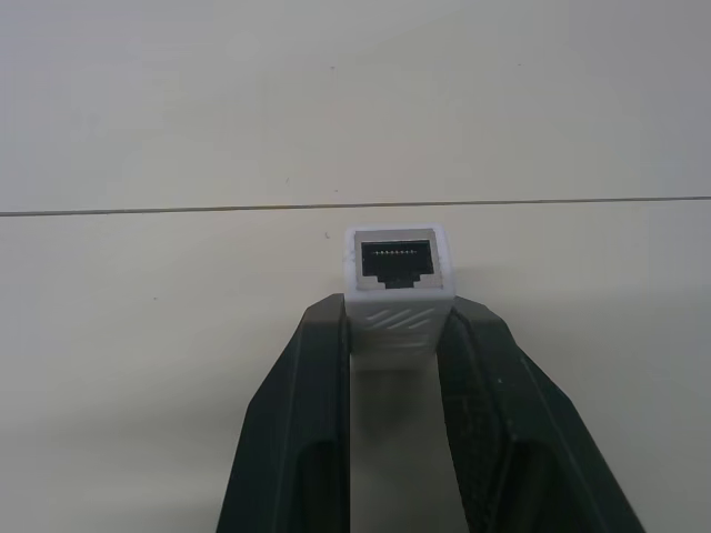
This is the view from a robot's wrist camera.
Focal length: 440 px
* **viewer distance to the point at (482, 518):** 0.07 meters.
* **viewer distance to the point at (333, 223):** 0.13 meters.
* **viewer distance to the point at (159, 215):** 0.14 meters.
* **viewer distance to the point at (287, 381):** 0.07 meters.
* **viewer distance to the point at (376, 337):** 0.09 meters.
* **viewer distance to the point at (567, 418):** 0.06 meters.
